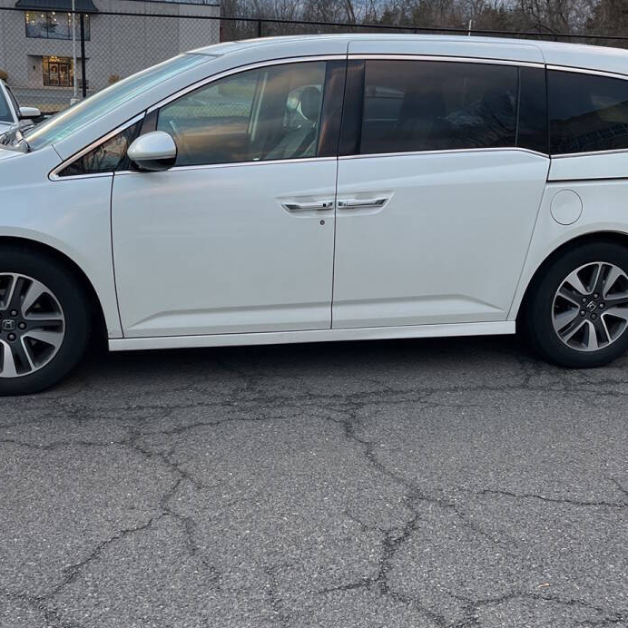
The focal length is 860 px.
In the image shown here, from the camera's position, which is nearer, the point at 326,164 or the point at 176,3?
the point at 326,164

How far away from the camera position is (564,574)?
3041 mm

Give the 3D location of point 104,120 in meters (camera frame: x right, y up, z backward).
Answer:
(-1.09, 1.01, -4.46)

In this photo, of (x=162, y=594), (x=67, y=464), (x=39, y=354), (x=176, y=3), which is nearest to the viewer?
(x=162, y=594)

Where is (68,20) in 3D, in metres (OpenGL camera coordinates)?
(-16.66, 19.91, -58.21)

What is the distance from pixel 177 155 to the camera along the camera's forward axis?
176 inches

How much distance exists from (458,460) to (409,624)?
134cm

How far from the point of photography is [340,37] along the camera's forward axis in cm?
485

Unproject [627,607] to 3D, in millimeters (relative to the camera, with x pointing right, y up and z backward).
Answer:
(1046, -980, -2859)

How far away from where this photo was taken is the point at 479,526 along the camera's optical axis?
336cm

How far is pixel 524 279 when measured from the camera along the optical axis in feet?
16.4

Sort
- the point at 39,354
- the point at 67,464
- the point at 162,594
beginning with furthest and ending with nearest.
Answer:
1. the point at 39,354
2. the point at 67,464
3. the point at 162,594

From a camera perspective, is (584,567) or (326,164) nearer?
(584,567)

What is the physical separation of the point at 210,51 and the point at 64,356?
1903mm

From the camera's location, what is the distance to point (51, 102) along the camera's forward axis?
49.3 m

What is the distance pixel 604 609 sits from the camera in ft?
9.33

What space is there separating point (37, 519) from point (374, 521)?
4.32 feet

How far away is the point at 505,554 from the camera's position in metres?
3.16

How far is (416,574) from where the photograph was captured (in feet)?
9.89

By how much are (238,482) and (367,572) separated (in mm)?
855

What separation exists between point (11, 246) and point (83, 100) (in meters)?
1.48

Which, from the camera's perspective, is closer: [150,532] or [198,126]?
[150,532]

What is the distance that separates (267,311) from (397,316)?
2.44 feet
